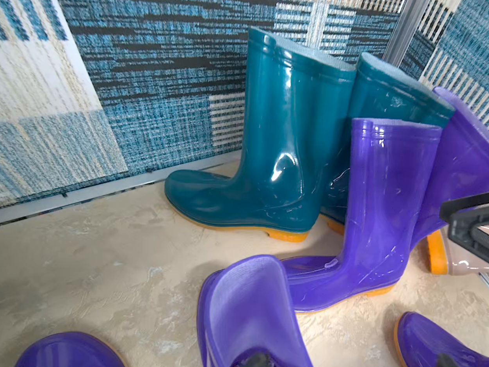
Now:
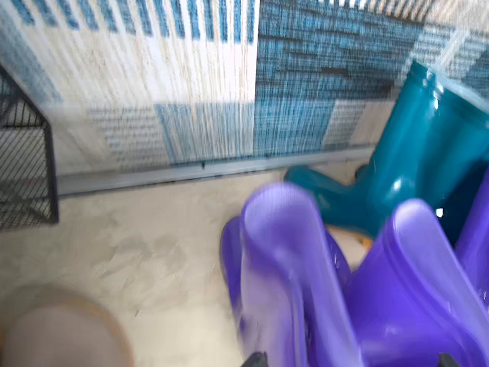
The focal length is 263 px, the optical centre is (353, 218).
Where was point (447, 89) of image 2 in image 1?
[294, 53]
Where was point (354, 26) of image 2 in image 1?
[192, 8]
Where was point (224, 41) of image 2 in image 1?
[24, 39]
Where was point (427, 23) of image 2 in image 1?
out of view
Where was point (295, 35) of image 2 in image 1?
[120, 24]
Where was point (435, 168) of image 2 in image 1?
[311, 137]
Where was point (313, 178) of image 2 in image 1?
[197, 178]
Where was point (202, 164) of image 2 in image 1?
[63, 194]
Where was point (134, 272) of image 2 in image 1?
out of view
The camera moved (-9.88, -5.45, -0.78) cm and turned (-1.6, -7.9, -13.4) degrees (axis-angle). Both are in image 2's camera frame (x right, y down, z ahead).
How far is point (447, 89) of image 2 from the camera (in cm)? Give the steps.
In image 1: (294, 53)
Lens distortion: small, but non-square pixels can throw off triangulation
Depth by eye ≈ 32.1 cm
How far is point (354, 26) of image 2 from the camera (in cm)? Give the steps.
In image 1: (192, 8)
Lens distortion: small, but non-square pixels can throw off triangulation
Depth by eye ≈ 36.6 cm
